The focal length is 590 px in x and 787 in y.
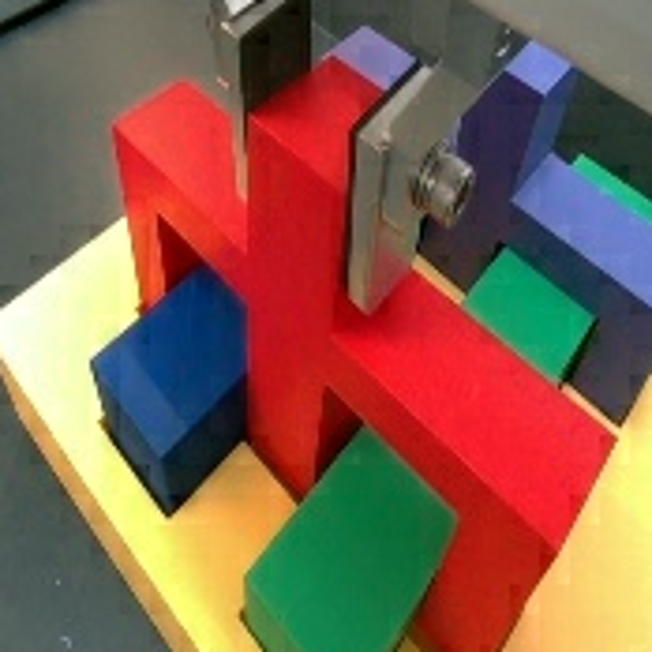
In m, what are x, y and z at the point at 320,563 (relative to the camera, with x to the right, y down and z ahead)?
(-0.002, 0.048, 0.157)

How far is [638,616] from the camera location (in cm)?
18.8

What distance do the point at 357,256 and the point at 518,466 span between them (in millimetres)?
50

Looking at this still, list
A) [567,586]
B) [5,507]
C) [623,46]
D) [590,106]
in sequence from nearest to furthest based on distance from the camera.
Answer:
[623,46], [567,586], [5,507], [590,106]

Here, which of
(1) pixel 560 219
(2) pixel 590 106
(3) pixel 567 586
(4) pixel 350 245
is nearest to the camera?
(4) pixel 350 245

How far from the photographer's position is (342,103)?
13.6 cm

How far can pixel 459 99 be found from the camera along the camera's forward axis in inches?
4.27

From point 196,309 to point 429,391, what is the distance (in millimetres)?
90

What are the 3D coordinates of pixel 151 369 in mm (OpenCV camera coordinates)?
(-55, 10, 183)

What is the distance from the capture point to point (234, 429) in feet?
0.644

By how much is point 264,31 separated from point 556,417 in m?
0.093

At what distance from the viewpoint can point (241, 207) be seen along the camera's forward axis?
0.166 m

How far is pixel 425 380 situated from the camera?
0.462ft

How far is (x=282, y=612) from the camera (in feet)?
0.493

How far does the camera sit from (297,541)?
160 millimetres

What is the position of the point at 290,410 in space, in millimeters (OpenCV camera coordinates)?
(-11, 19, 177)

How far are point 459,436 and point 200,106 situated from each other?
0.370 ft

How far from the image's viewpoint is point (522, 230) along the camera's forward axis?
218 mm

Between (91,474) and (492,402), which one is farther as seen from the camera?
(91,474)

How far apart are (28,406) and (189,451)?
79 millimetres

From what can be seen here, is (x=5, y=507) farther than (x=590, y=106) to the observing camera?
No

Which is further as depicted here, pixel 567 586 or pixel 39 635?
pixel 39 635

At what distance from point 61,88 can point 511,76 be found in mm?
302
